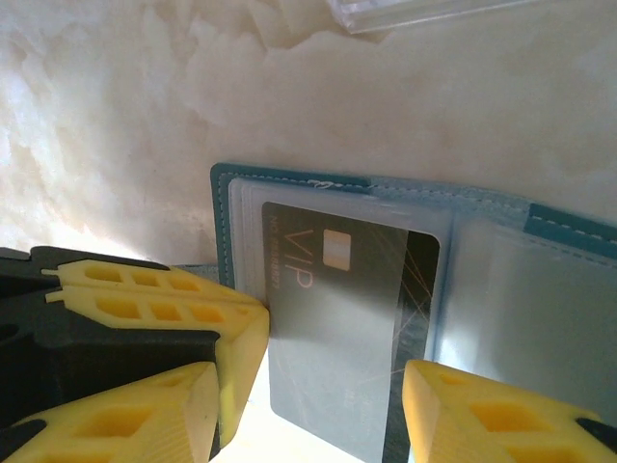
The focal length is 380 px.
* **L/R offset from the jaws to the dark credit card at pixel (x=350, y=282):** Right 0.012 m
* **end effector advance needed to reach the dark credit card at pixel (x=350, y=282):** 0.026 m
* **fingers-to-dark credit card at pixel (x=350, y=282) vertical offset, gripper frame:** Up 0.012 m
